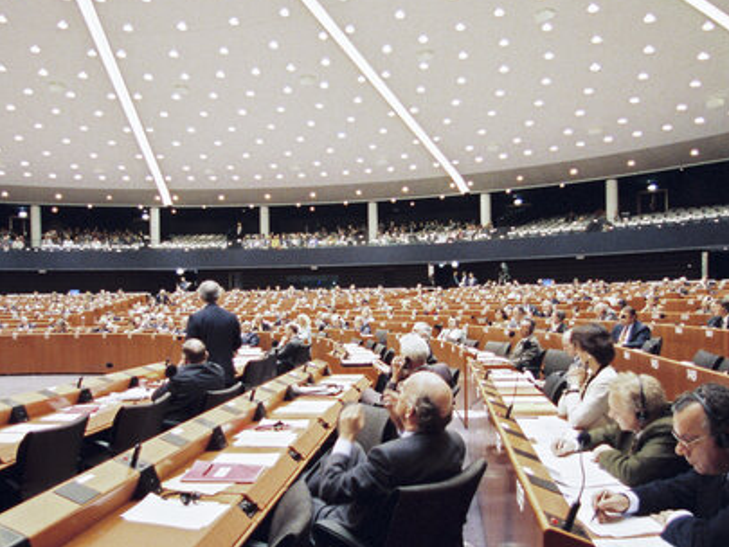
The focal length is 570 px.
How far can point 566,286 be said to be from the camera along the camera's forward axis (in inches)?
753

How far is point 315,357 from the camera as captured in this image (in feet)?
25.9

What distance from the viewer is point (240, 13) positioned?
14.7 metres

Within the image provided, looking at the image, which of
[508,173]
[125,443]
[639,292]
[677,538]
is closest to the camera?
[677,538]

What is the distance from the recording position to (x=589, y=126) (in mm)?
19192

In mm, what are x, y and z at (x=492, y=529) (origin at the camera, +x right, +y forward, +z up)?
(685, 3030, -1396)

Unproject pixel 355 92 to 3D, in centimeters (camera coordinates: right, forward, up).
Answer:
(-33, 1812, 547)

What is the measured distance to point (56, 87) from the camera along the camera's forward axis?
17.4m

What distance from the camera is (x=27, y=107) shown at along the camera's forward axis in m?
18.3

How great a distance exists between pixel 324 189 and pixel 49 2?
1511 centimetres

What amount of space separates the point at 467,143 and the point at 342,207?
439 inches

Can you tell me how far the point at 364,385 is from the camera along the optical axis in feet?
15.2

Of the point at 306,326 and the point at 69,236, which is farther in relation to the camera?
the point at 69,236

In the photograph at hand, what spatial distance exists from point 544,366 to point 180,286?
23.4 metres

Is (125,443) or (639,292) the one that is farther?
(639,292)

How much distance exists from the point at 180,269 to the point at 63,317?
535 inches

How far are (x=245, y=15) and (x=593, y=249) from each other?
47.3ft

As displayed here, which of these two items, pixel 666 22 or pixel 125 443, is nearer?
pixel 125 443

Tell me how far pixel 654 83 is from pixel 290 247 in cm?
1623

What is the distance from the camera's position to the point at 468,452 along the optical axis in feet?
15.5

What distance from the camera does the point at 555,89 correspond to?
1680 cm

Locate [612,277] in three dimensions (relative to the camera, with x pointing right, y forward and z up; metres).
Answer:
(10.24, 24.32, -0.30)

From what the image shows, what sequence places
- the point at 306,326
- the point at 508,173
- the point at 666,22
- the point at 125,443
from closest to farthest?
the point at 125,443, the point at 306,326, the point at 666,22, the point at 508,173
